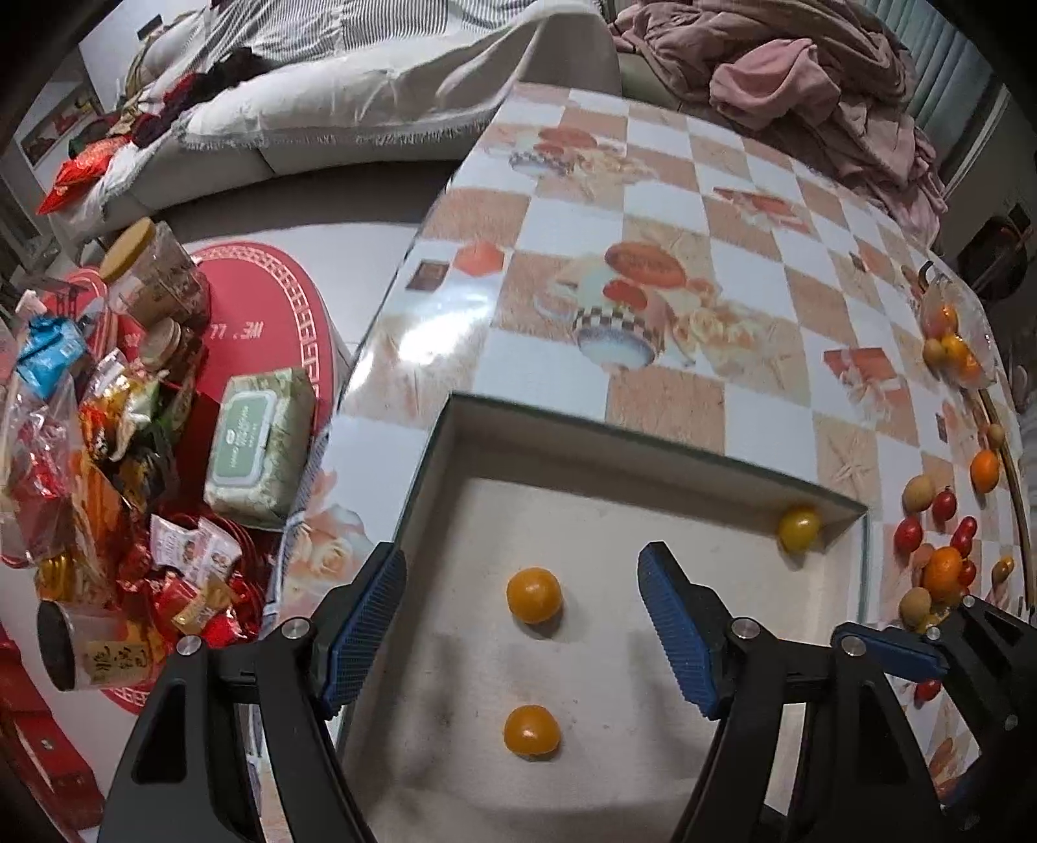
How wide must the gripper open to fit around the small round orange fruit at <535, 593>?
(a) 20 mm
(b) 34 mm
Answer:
a
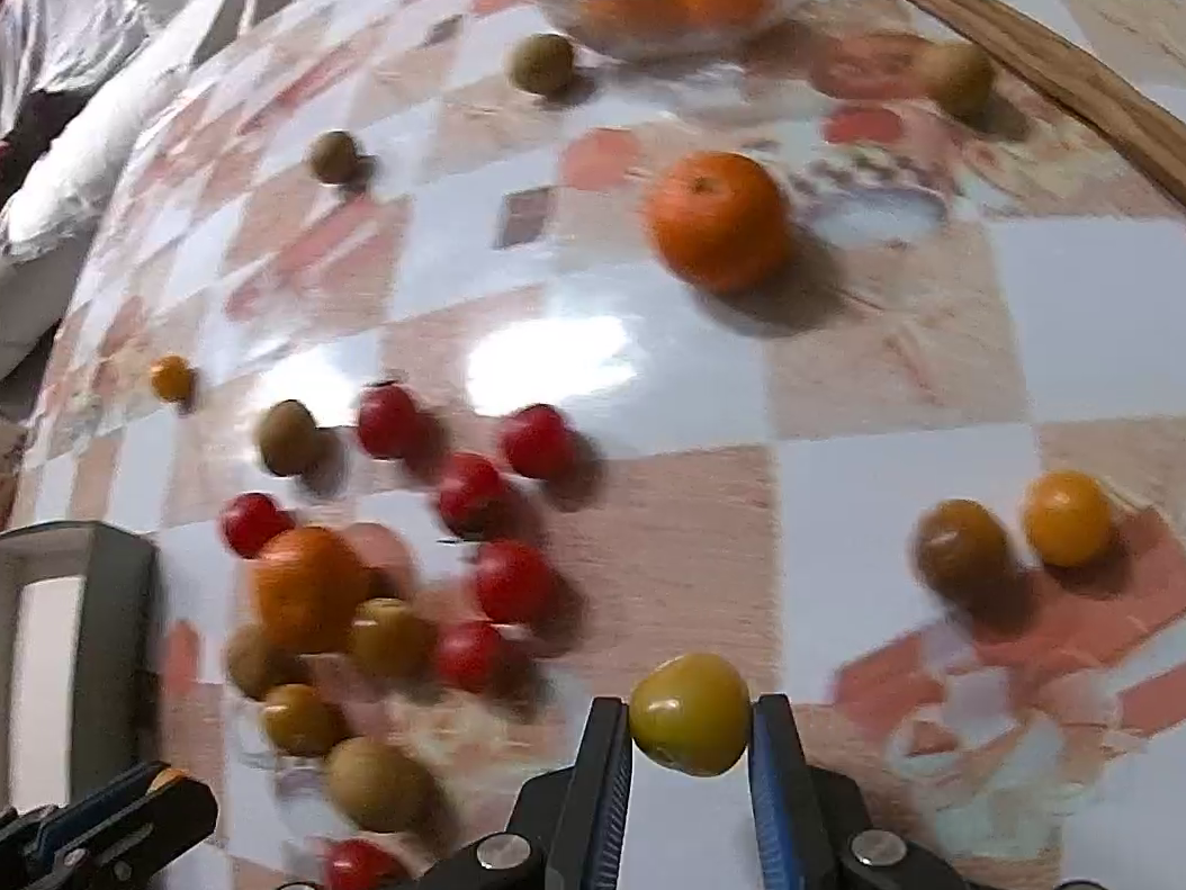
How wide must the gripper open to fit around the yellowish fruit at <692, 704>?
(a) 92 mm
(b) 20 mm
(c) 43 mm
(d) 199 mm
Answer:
b
